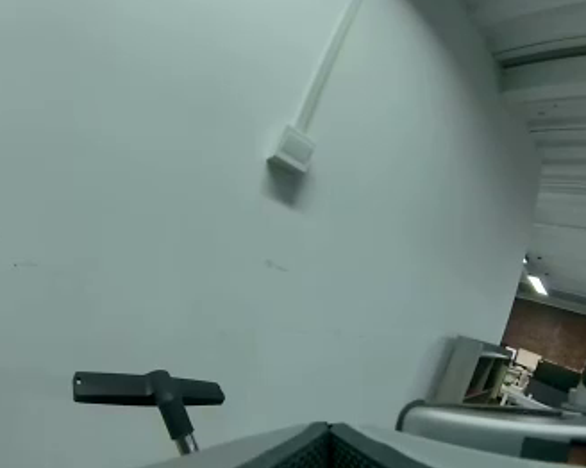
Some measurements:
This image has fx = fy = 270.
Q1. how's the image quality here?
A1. a bit dim and soft, with wide-angle distortion

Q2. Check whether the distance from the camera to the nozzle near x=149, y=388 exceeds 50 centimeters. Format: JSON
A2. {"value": false}

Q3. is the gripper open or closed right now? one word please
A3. closed

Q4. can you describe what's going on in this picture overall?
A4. a tilted view mostly shows a plain pale wall with a small white box and a strip of conduit running up from it. a black t-shaped head on a metal tube sticks up at the lower left, and part of the gripper shows at the bottom. on the right there's a cluttered room with shelves, a brown wall and a ceiling light.

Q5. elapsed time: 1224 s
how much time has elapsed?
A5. 1224 seconds have elapsed.

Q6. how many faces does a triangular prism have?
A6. a triangular prism has five faces.

